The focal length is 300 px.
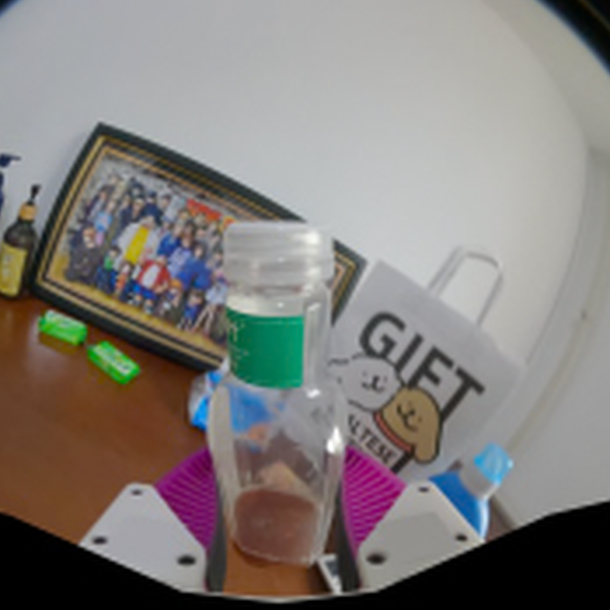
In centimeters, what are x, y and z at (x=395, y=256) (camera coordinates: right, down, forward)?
(22.0, -12.0, 71.1)

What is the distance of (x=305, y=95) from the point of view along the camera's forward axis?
531 millimetres

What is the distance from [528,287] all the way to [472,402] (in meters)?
0.85

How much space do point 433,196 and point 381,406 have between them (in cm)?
54.1

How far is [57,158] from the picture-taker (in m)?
0.40

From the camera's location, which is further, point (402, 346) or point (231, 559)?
point (402, 346)

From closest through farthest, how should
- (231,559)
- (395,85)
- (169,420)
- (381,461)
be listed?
1. (231,559)
2. (169,420)
3. (381,461)
4. (395,85)

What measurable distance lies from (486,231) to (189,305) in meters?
0.83

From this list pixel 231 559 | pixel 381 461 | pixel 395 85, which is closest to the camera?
pixel 231 559

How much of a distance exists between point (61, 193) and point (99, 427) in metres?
0.40

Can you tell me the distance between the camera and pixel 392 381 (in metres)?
0.44

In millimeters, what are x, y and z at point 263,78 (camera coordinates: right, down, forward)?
(-74, -473, 494)

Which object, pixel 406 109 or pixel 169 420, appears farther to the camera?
pixel 406 109

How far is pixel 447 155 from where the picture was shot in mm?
669

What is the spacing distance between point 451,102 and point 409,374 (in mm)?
748

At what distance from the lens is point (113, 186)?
1.407 ft

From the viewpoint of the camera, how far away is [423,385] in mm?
416

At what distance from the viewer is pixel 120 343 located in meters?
0.47

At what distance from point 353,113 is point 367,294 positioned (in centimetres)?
41.8

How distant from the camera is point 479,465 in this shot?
279mm

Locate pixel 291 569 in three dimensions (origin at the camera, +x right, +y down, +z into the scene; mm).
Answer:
(-8, 299, 246)

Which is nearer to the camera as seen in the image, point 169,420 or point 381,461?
point 169,420

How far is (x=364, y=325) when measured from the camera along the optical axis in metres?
0.49
